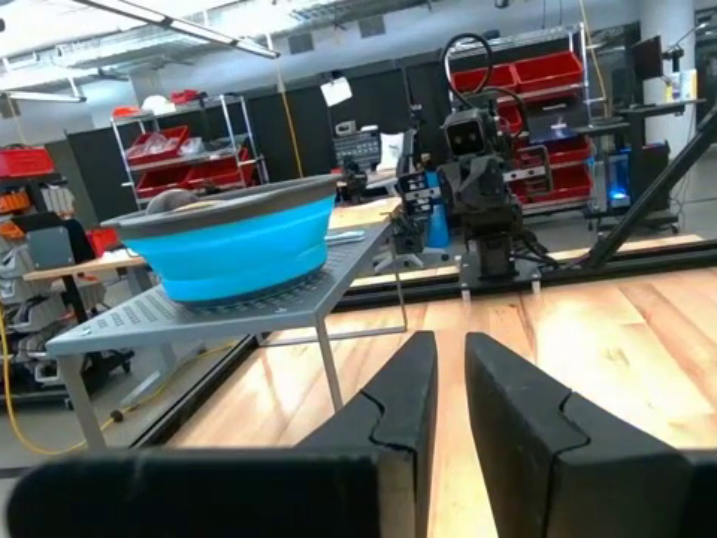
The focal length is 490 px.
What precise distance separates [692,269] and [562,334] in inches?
10.80

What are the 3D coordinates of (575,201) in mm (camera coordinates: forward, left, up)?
(4152, -1942, 609)

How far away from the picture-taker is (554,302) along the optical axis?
65.2 centimetres

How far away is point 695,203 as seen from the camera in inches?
148.17

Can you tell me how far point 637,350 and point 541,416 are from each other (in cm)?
50.2

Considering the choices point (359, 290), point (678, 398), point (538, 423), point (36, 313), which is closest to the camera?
point (538, 423)

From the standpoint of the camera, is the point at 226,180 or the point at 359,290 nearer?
the point at 359,290

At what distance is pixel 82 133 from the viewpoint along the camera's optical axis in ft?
16.720

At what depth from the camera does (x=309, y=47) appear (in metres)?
4.736

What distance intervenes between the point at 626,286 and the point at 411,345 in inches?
26.21

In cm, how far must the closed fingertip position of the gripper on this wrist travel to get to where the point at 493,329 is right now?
53.3

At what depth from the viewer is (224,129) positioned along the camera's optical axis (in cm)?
494.4

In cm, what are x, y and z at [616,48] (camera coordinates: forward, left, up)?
(403.5, -226.2, 194.1)

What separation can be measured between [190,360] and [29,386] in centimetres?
83.2

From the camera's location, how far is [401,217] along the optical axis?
225.8 centimetres

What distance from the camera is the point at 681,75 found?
3279mm

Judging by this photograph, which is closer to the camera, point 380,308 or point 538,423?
point 538,423

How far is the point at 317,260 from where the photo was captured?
16.51 inches

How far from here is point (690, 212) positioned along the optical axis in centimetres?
366.9

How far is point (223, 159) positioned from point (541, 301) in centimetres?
459.1

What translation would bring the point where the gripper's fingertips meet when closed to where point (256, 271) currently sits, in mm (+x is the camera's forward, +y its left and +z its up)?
(269, 98, 18)

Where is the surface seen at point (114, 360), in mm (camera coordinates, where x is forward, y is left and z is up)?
(3072, 1469, -558)

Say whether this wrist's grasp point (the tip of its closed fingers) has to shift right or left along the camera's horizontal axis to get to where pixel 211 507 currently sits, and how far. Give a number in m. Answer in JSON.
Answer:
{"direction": "left", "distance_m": 0.032}

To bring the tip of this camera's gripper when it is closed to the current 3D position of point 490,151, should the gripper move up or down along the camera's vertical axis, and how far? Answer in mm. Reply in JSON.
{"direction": "up", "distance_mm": 166}

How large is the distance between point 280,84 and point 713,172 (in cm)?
406.1

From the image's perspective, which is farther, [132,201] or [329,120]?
[132,201]

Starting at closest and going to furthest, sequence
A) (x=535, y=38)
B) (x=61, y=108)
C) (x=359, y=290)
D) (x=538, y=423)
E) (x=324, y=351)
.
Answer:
(x=538, y=423) < (x=324, y=351) < (x=359, y=290) < (x=535, y=38) < (x=61, y=108)
